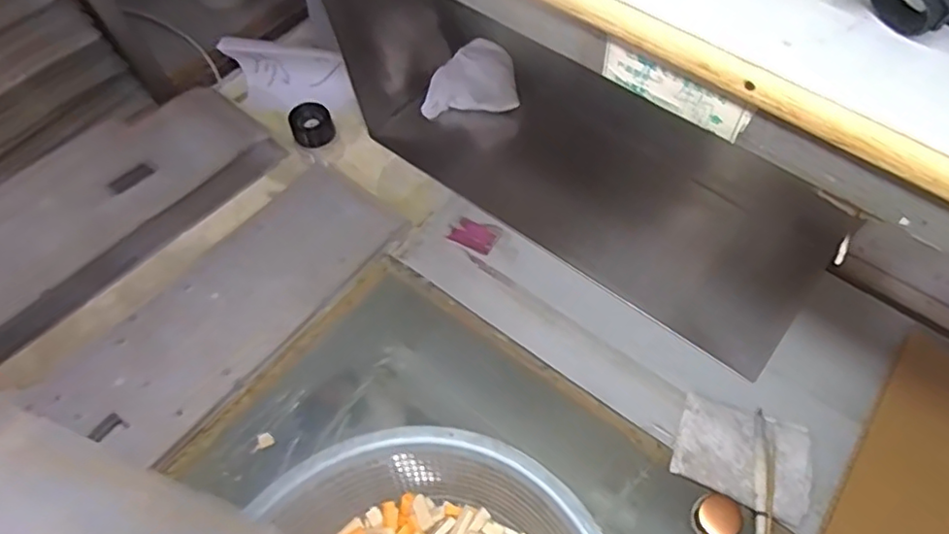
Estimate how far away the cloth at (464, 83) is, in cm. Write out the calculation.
Opposite edges: (421, 105), (519, 104)
Physical size ≈ 10.8 cm
Size in pixels = √((519 - 421)² + (105 - 104)²) = 98 px
Focal length ≈ 600 px
Distance = focal length · physical size / size in pixels = 600 · 10.8 / 98 = 66.1 cm
